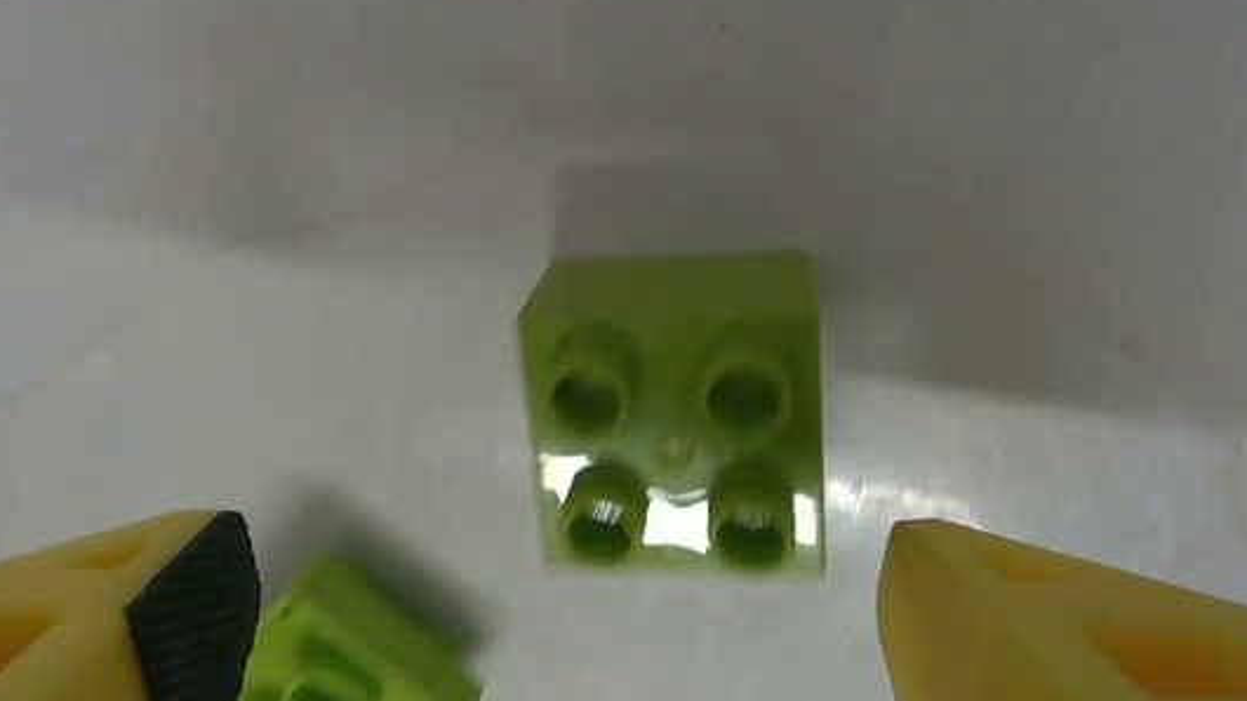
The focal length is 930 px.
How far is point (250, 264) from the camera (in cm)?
12.5
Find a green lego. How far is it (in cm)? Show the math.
Position in the image: (674, 370)
Endpoints: (666, 258), (677, 569)
Apparent size = sqrt((677 - 666)^2 + (569 - 258)^2) = 311 px
Actual size ≈ 3.5 cm
Distance = focal length * actual size / apparent size = 930 * 3.5 / 311 = 10.5 cm
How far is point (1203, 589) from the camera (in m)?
0.111
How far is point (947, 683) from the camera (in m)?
0.079
